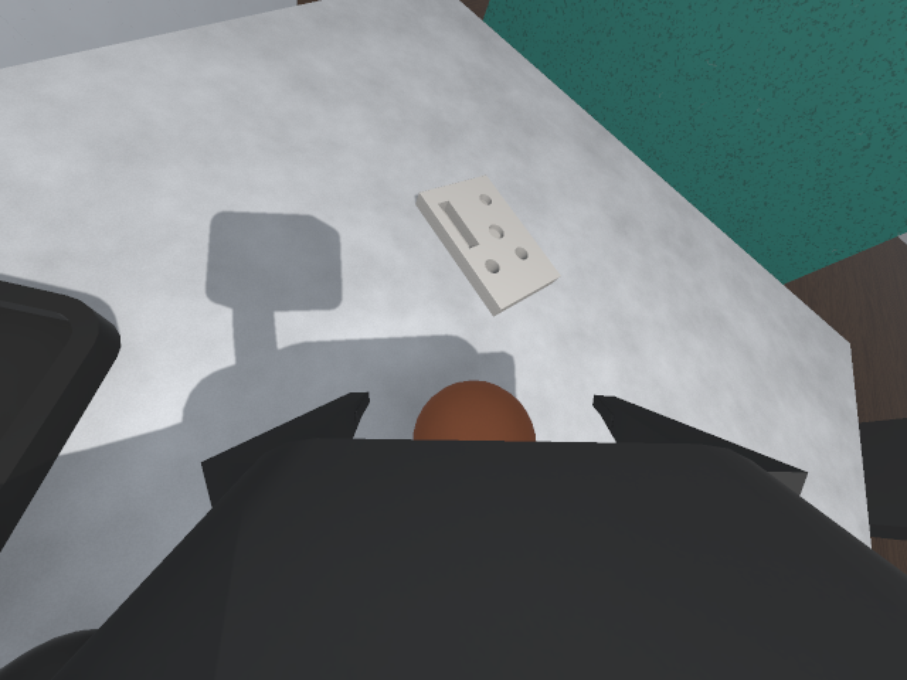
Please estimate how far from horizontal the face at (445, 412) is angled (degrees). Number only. 52
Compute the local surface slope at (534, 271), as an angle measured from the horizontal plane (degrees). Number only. 0
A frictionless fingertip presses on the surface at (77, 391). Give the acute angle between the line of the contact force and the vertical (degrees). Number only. 90
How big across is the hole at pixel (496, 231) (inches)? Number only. 0.5
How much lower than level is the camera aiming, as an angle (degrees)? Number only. 60
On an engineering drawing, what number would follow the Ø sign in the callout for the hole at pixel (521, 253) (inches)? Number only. 0.5
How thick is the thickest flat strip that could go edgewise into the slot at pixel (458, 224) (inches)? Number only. 0.4
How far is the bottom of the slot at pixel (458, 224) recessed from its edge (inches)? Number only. 0.4
